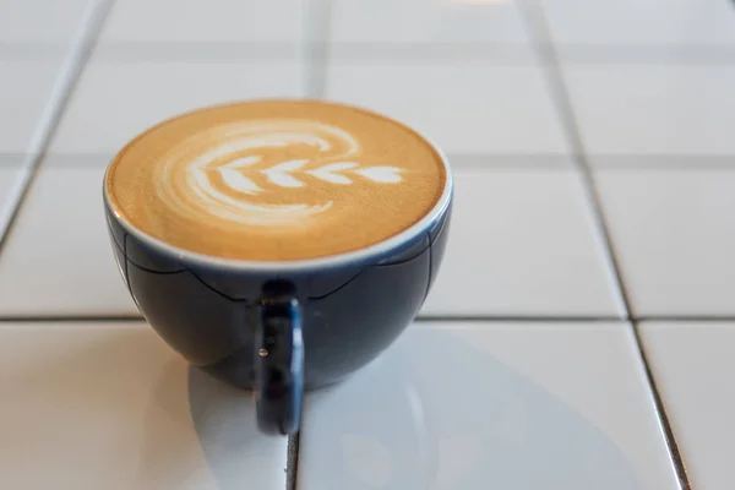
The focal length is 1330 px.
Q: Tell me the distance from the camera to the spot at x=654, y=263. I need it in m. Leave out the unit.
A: 0.483
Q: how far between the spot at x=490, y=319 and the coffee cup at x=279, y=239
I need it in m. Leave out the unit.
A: 0.108
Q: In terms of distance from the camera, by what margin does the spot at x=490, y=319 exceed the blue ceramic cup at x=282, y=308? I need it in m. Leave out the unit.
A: 0.096
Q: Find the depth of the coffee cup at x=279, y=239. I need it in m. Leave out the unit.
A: 0.372
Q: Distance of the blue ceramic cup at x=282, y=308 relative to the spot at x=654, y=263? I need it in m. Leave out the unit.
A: 0.179
